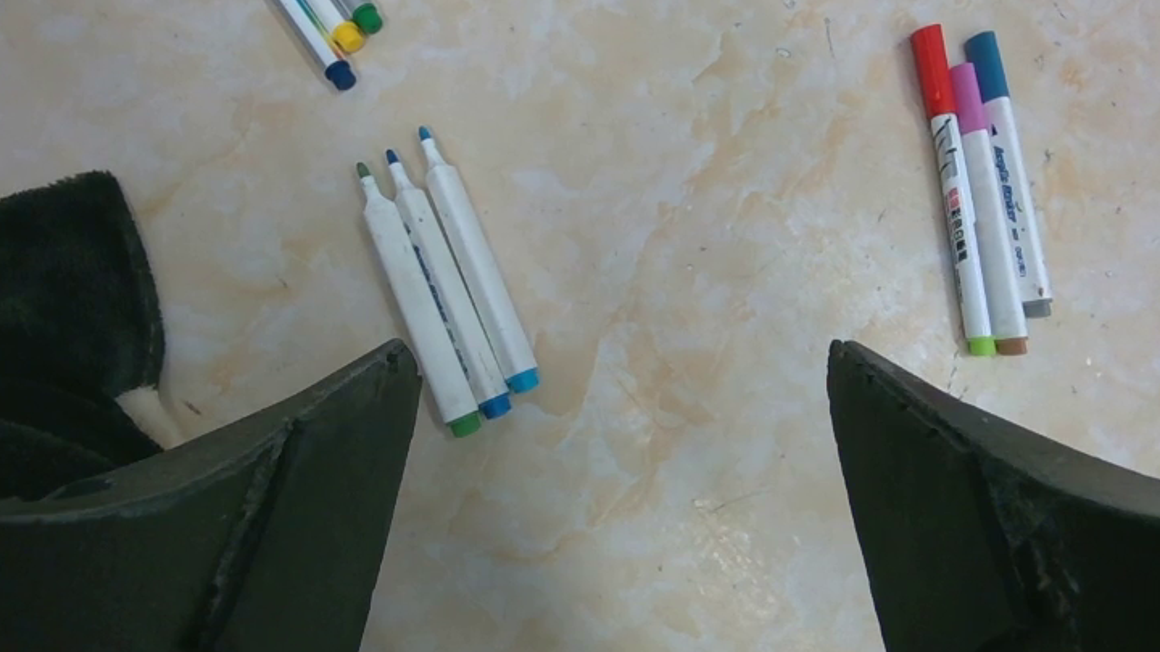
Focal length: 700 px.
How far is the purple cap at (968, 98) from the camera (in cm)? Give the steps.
Real size ≈ 2.9 cm
Opposite edges: (962, 65), (974, 130)
Size in the image = √((974 - 962)² + (130 - 65)²) = 66 px
Depth = focal length × real size / size in the image = 700 × 2.9 / 66 = 30.8 cm
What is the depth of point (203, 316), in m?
0.263
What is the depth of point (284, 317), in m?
0.265
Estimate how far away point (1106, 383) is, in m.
0.282
